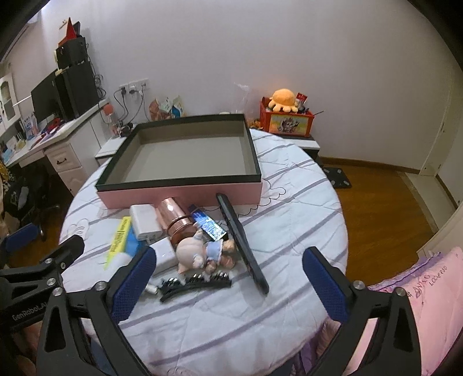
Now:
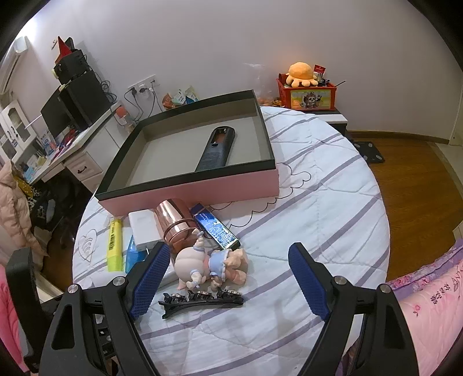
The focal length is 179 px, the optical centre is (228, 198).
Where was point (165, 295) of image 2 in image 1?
[162, 280]
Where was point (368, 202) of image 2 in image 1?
[330, 213]
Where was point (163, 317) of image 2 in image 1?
[161, 300]
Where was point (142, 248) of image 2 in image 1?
[142, 238]
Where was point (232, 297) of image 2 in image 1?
[223, 280]
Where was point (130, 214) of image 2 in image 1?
[133, 206]
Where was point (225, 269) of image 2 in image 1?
[221, 254]
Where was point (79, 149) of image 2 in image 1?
[63, 140]
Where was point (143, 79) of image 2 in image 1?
[135, 81]
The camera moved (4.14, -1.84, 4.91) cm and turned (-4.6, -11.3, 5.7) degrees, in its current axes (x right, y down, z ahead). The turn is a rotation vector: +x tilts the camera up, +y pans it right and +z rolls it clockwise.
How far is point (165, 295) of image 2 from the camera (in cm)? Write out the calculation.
Match in image 1: (162, 280)
Lens distortion: too large to triangulate
Depth ≈ 16.9 cm
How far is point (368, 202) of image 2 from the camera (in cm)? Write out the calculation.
Match in image 1: (330, 213)
Lens distortion: too large to triangulate
Depth ≈ 17.8 cm
